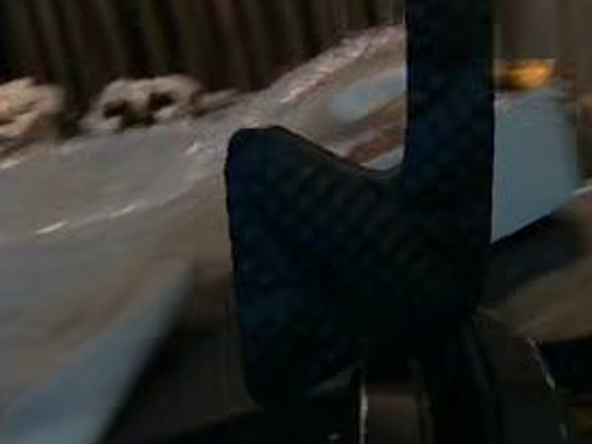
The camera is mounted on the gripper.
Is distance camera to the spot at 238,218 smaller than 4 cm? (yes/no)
No.
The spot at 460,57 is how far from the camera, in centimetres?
Approximately 8.3 cm.
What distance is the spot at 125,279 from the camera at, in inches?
Approximately 11.2 in.
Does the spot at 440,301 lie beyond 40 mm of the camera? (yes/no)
Yes.
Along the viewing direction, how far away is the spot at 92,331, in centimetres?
Approximately 28.4 cm.
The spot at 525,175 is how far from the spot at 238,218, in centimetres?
Approximately 24.1 cm.
